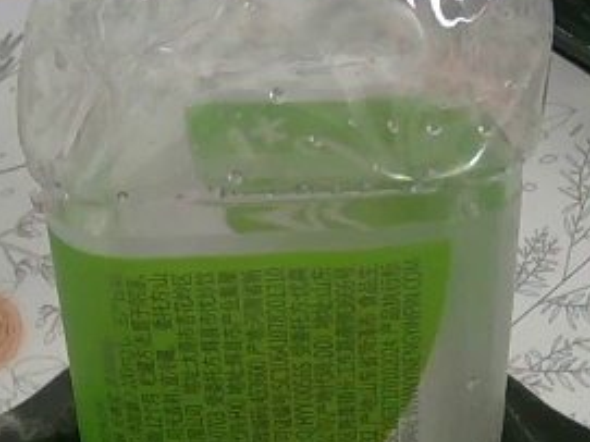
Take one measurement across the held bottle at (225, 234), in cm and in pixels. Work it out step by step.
True size ≈ 4.8 cm
Endpoints: (46, 216), (513, 265)
Size in pixels = √((513 - 46)² + (265 - 216)²) = 470 px
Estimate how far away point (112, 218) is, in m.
0.08
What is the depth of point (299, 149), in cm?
7.7
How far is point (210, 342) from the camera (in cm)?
8.2
